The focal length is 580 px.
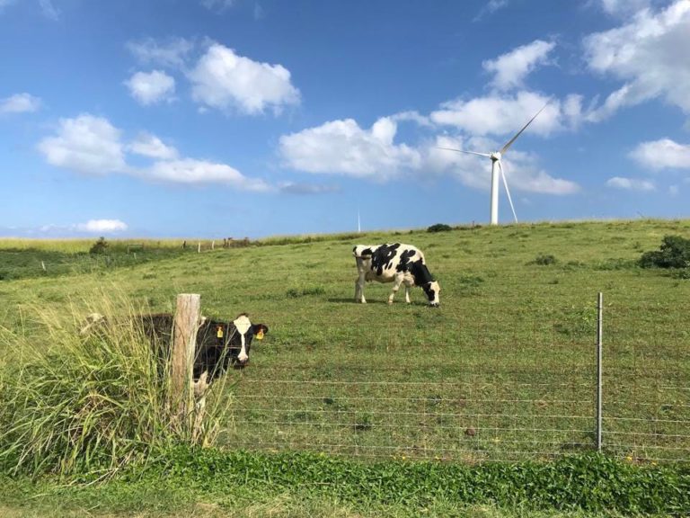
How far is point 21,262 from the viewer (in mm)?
49625

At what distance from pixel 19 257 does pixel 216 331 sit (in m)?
54.0

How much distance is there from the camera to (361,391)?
30.2 ft

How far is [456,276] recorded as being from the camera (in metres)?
22.5

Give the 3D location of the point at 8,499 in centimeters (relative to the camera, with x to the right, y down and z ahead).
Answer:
(-319, 228, 548)

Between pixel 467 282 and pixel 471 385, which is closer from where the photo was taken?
pixel 471 385

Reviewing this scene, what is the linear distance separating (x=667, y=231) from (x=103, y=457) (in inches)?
1412

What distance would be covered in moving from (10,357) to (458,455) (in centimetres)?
540

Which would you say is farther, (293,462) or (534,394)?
(534,394)

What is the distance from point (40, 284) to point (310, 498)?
28619 millimetres

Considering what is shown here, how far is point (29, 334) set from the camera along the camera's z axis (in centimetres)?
757

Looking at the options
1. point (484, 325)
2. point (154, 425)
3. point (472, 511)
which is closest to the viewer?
point (472, 511)

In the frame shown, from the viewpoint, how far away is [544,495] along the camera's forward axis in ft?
17.7

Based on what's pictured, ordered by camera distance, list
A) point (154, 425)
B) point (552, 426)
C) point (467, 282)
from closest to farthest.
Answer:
point (154, 425), point (552, 426), point (467, 282)

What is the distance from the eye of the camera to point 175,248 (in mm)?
58531

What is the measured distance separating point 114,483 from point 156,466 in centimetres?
42

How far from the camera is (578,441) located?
23.2ft

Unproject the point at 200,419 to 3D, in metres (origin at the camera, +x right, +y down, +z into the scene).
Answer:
(-1.60, 1.77, 6.39)

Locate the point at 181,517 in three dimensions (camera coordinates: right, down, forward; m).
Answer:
(-1.43, 2.26, 5.06)

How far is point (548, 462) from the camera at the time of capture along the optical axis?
6.00 meters

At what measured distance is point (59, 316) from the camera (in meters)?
7.04

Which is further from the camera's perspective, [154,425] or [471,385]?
[471,385]

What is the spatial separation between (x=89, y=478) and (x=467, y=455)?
13.4 ft
